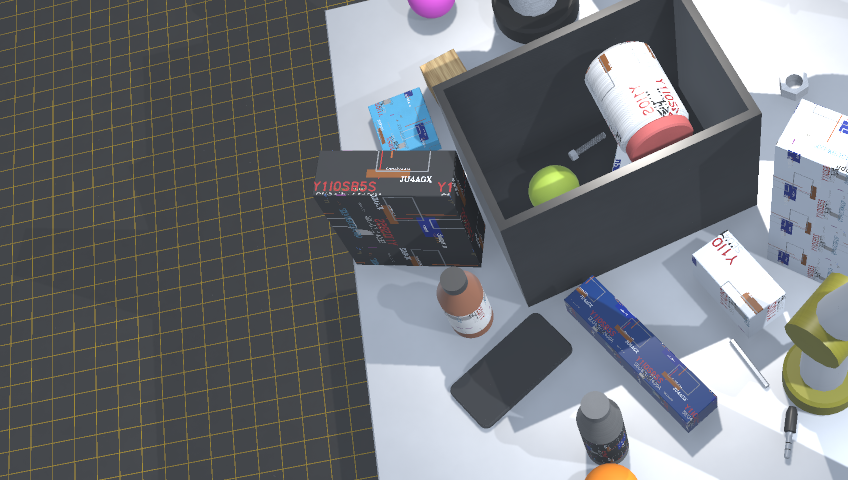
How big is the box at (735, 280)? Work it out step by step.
True size: about 11.2 cm
Edge pixels: (705, 245), (771, 320)
Apparent size = sqrt((771 - 705)^2 + (320 - 245)^2) = 100 px
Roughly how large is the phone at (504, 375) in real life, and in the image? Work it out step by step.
True size: about 14.2 cm
Edge pixels: (466, 410), (555, 329)
Apparent size = sqrt((555 - 466)^2 + (410 - 329)^2) = 120 px
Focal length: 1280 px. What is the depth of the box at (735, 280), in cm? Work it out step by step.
Distance = focal length * true size / apparent size = 1280 * 11.2 / 100 = 143.4 cm
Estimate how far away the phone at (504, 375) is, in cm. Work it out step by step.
Distance = focal length * true size / apparent size = 1280 * 14.2 / 120 = 151.5 cm
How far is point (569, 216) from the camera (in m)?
1.375
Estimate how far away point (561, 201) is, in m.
1.344
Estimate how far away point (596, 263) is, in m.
1.505
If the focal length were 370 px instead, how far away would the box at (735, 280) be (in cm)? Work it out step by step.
Distance = focal length * true size / apparent size = 370 * 11.2 / 100 = 41.4 cm
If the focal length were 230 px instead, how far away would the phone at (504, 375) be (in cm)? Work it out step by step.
Distance = focal length * true size / apparent size = 230 * 14.2 / 120 = 27.2 cm
